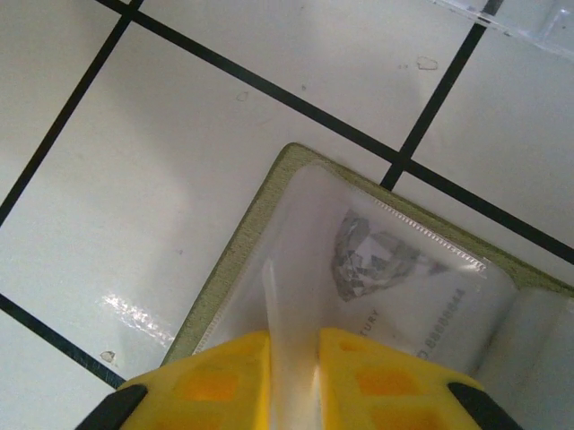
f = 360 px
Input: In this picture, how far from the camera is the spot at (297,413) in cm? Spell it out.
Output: nine centimetres
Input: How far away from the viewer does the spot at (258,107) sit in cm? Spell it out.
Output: eleven centimetres
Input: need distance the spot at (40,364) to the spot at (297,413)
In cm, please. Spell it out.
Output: eight centimetres
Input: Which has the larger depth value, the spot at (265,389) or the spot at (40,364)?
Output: the spot at (40,364)
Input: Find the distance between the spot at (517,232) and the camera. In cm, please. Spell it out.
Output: ten centimetres
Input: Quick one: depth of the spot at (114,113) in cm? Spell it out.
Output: eleven centimetres
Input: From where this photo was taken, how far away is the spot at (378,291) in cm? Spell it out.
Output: nine centimetres
